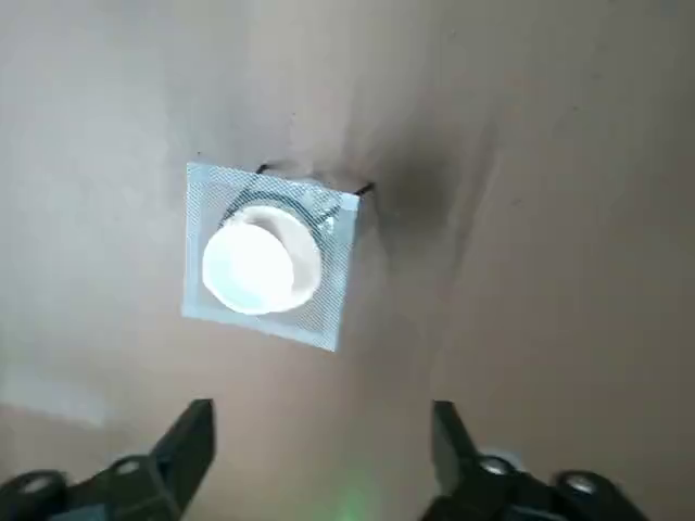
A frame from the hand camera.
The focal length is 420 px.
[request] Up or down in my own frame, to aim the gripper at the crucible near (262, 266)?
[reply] Move up.
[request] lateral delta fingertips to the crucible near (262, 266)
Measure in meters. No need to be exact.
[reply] It comes to 0.06 meters to the left.
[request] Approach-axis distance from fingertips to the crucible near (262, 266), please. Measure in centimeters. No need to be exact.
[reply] 16 centimeters ahead.
